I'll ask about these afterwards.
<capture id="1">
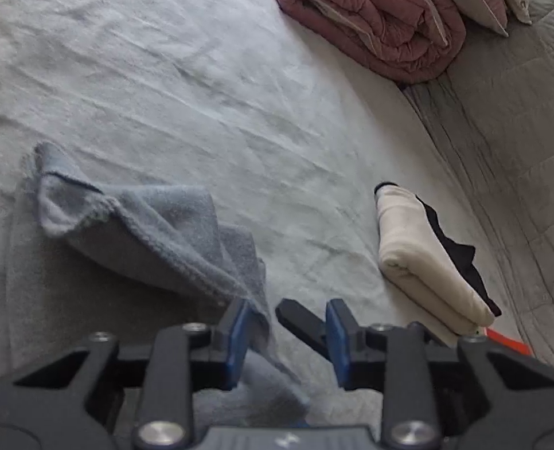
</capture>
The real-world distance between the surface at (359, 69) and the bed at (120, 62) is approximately 68.5 cm.
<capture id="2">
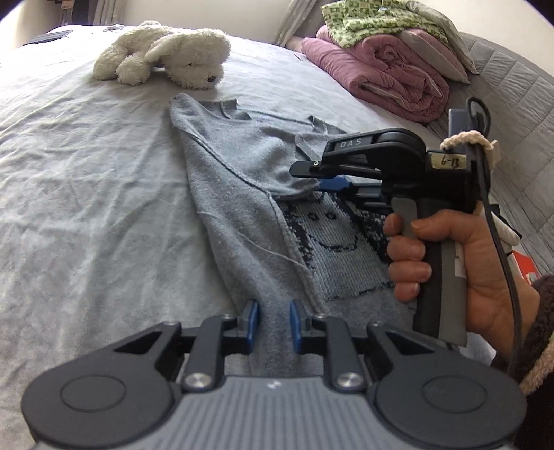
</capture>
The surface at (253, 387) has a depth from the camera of 6.1 cm.
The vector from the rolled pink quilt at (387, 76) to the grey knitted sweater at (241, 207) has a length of 91.3 cm.
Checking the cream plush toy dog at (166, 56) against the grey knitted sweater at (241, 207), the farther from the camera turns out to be the cream plush toy dog.
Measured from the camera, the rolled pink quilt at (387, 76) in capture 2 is 74.2 cm away.
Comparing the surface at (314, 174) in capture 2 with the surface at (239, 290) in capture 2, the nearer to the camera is the surface at (239, 290) in capture 2.
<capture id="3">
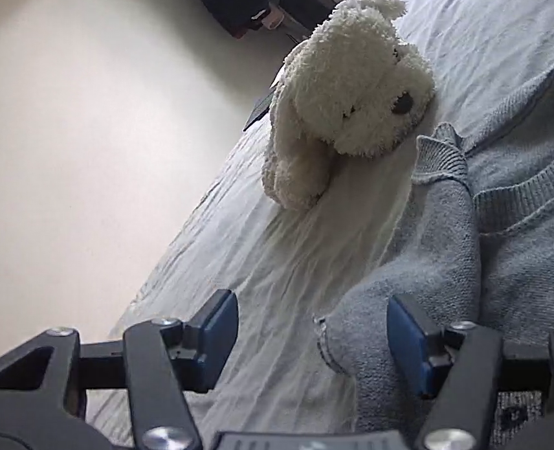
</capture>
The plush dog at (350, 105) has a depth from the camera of 39.3 cm.
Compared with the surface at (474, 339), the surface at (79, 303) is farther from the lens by 156.0 cm.
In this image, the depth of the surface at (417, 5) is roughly 67.2 cm.
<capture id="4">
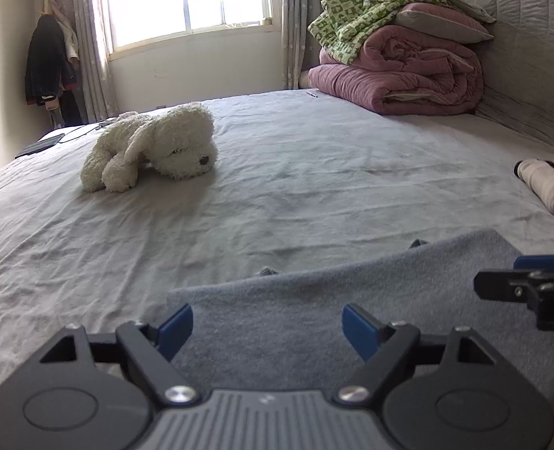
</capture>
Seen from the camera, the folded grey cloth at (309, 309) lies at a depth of 19.2 cm.
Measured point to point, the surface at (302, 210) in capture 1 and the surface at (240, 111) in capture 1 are 13.6 cm apart.
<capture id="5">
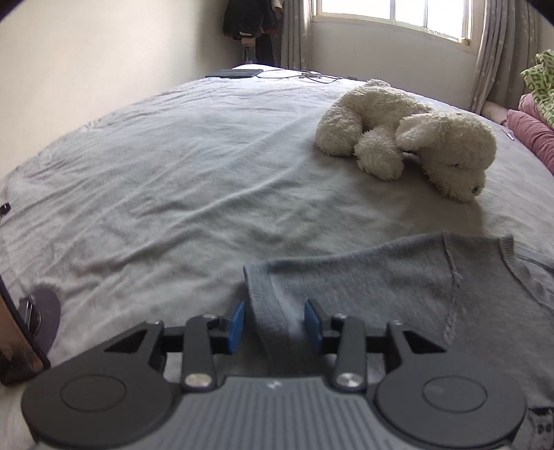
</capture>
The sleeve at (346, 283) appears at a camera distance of 18.8 cm.
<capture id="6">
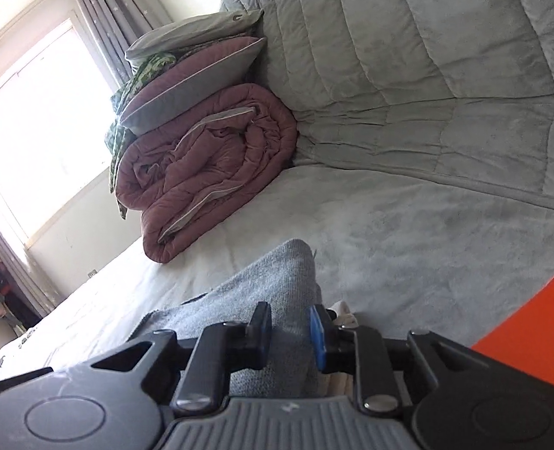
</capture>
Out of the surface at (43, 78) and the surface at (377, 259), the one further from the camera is the surface at (43, 78).
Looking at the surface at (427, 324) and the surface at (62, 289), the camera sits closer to the surface at (427, 324).
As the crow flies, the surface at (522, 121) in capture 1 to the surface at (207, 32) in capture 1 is 73.7 cm.
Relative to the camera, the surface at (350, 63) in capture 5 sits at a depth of 171.5 cm.
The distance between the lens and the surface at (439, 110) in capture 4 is 82.3 cm.
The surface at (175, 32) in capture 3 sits 222.8 cm from the camera.
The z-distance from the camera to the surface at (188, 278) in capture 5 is 19.0 cm.
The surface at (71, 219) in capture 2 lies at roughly 15.9 cm from the camera.
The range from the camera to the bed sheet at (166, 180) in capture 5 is 30.0 cm.
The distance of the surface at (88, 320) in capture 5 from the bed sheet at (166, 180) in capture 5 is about 19.9 cm.
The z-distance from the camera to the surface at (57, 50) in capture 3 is 188.0 cm.
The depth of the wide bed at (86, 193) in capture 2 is 17.9 cm.
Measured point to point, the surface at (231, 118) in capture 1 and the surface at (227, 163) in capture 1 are 7.7 cm apart.
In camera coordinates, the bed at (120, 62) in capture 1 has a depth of 37.9 cm.
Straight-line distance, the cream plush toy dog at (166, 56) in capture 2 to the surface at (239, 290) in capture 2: 41.7 cm.
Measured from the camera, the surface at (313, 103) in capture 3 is 39.8 cm away.
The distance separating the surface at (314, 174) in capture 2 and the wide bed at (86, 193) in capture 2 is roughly 21.0 cm.
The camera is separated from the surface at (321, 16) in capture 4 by 98.5 cm.
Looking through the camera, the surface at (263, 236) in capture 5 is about 22.4 cm away.
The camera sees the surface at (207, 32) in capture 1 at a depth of 53.8 cm.
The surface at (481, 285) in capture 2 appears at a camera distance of 13.4 cm.
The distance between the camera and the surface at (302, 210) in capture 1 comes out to 45.2 cm.
